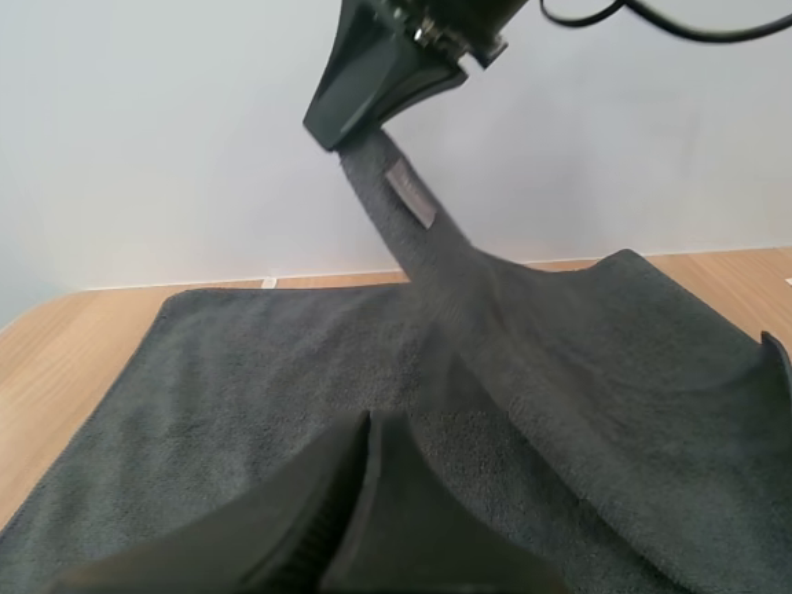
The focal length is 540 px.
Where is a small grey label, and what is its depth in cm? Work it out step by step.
Location: (407, 184)
Edge pixels: (392, 166), (433, 221)
Size in the image = √((433 − 392)² + (221 − 166)²) = 69 px
Actual size ≈ 3.2 cm
Distance = focal length × actual size / size in the image = 540 × 3.2 / 69 = 25.0 cm
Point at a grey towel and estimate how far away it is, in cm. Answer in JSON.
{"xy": [655, 451], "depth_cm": 28.1}
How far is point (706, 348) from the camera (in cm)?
36.0
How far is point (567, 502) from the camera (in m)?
0.26
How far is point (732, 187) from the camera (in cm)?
46.2
